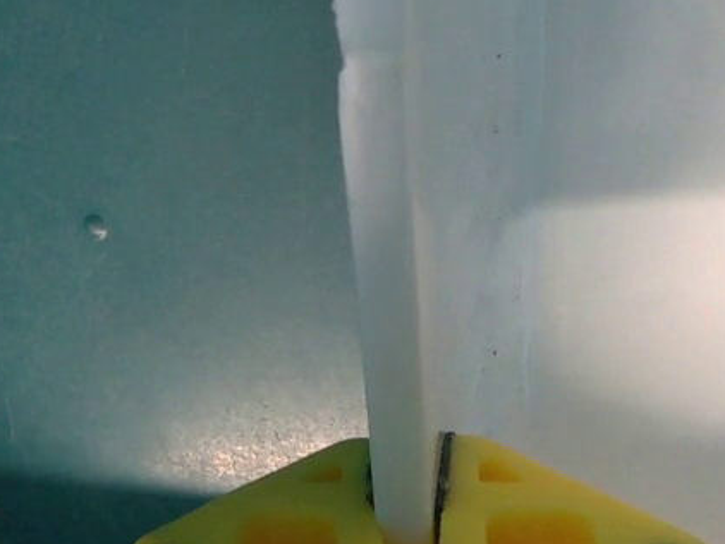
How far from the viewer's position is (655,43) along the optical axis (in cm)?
10.7

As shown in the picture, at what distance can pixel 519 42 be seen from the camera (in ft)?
0.367

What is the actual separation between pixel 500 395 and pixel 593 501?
63 millimetres

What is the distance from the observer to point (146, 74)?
0.136 m

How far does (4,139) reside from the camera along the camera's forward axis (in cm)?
15.1

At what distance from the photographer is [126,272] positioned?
0.155 metres

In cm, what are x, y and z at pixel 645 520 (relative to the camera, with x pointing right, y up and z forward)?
(2.8, -2.5, 6.7)

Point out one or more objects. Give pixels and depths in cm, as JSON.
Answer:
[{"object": "white tray", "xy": [660, 150], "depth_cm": 11.3}]

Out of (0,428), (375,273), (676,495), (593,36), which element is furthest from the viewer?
(0,428)

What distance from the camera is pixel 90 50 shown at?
0.137 meters

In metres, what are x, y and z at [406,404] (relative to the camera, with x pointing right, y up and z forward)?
(0.004, -0.013, 0.068)

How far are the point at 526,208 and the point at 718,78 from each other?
0.039 m

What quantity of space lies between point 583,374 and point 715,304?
0.093 feet

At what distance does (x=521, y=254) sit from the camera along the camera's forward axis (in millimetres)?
126

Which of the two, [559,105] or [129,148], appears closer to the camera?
[559,105]

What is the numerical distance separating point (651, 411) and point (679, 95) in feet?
0.202

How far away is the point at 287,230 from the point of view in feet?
0.457

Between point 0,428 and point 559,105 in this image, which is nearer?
point 559,105
